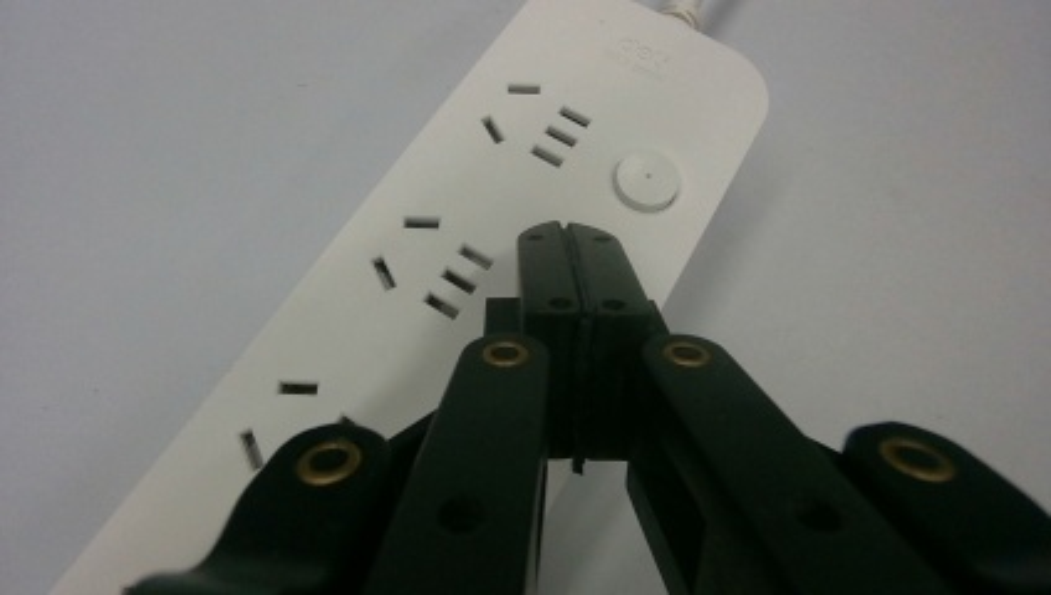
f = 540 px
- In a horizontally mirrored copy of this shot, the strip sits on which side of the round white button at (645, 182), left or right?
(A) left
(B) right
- B
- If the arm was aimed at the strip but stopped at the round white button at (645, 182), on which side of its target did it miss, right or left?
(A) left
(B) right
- B
